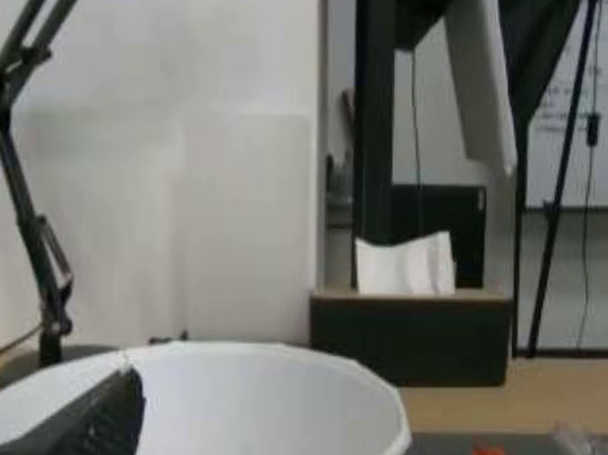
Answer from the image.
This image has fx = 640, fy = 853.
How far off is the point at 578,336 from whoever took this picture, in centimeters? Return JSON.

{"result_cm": 281.2}

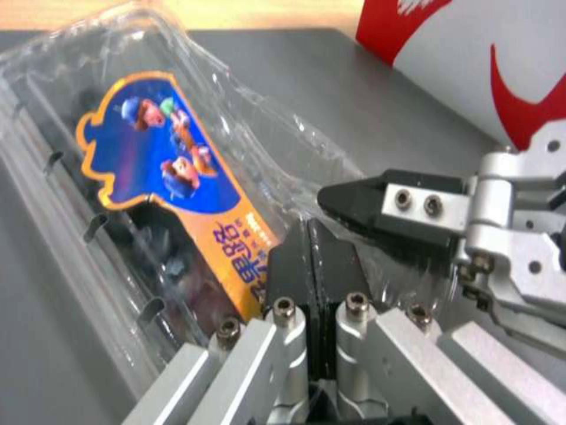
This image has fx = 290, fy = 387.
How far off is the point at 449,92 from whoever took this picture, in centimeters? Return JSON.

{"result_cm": 29.9}

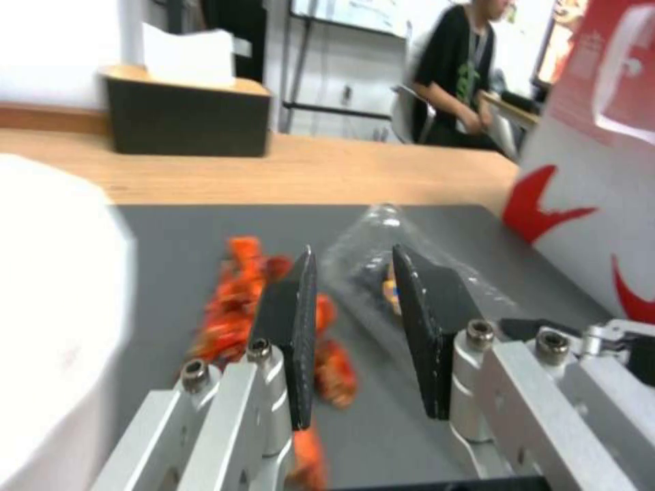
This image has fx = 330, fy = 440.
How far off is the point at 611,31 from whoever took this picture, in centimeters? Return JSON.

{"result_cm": 40.1}

